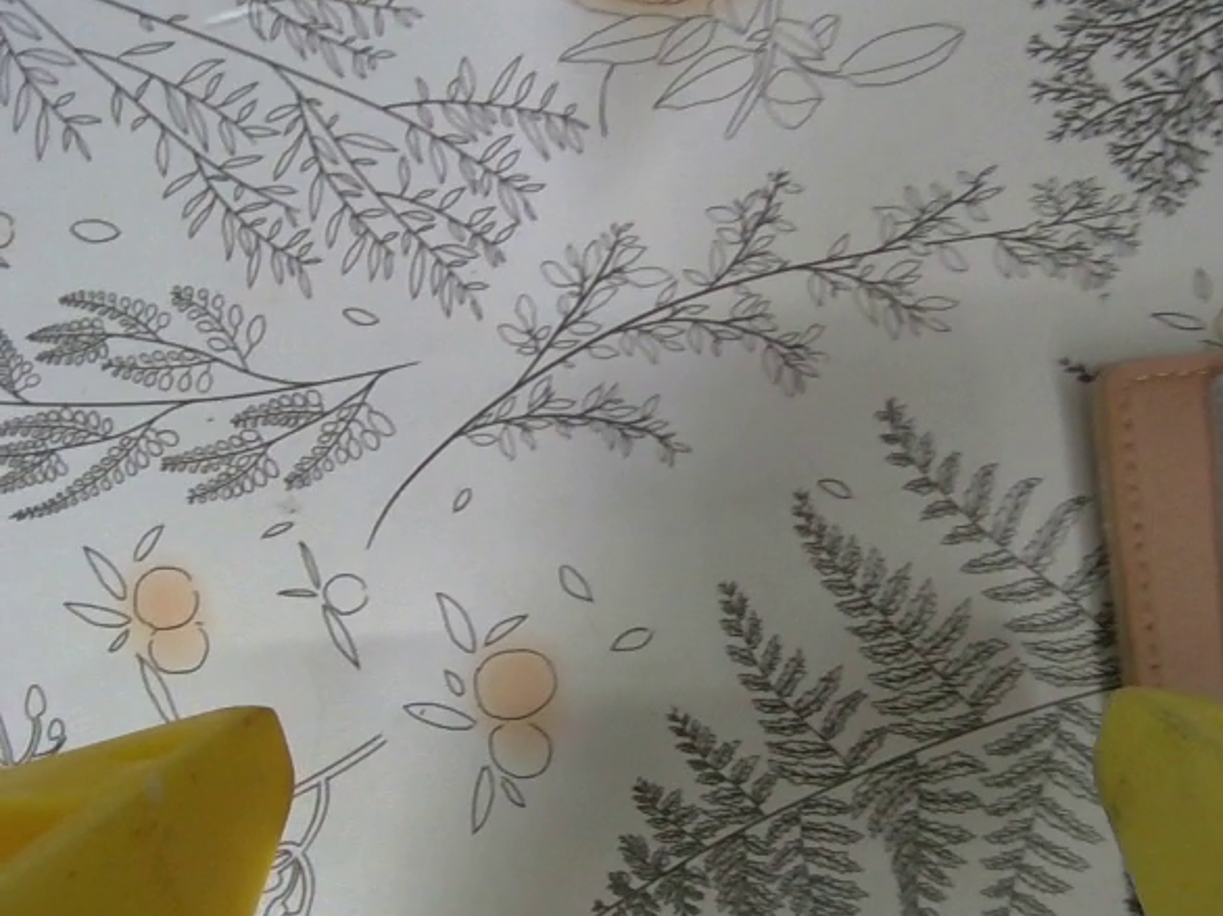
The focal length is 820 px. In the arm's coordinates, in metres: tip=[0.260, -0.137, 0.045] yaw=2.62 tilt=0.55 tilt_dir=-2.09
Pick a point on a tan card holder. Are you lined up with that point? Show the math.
Tan card holder: pixel (1153, 407)
Going straight down, the gripper lands at: (690, 684)
Gap right in the image: about 0.072 m
Gap up in the image: about 0.041 m
Image right, in the arm's axes = (cos(yaw), sin(yaw)) = (cos(2.62), sin(2.62)) = (-0.867, 0.498)
Image up, in the arm's axes = (-sin(yaw), cos(yaw)) = (-0.498, -0.867)
Move = gap right * image right + gap up * image up = 0.072 * (-0.867, 0.498) + 0.041 * (-0.498, -0.867) = (-0.083, 0.000) m
New position = tip + move = (0.260, -0.137) + (-0.083, 0.000) = (0.177, -0.137) m
Distance to move = sqrt((-0.083)^2 + 0.000^2) = 0.083 m
Lined up (within 0.02 m)? 0.083 >= 0.02, so no
